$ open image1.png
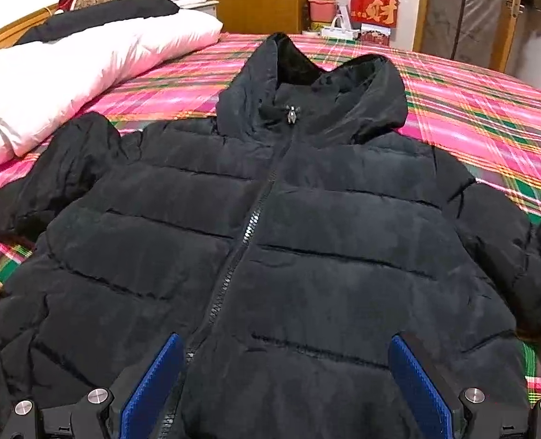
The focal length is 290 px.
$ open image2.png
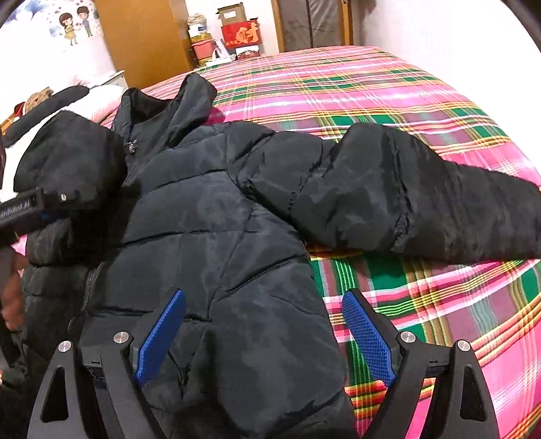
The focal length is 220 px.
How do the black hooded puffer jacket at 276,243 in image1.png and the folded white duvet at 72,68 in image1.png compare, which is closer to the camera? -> The black hooded puffer jacket.
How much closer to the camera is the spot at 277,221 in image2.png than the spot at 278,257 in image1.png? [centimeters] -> 3.1 cm.
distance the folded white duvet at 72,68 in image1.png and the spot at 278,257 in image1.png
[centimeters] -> 74.7 cm.
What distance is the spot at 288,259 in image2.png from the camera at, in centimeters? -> 16.4 cm.
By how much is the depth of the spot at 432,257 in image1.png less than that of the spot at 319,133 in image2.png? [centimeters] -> 11.7 cm.
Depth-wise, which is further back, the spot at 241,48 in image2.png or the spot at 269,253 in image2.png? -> The spot at 241,48 in image2.png.
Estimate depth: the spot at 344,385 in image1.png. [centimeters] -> 14.3 cm.
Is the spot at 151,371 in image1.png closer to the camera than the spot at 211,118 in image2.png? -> Yes.
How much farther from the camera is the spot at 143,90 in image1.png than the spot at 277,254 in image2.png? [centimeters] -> 47.6 cm.
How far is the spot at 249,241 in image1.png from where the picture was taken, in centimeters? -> 23.5 cm.
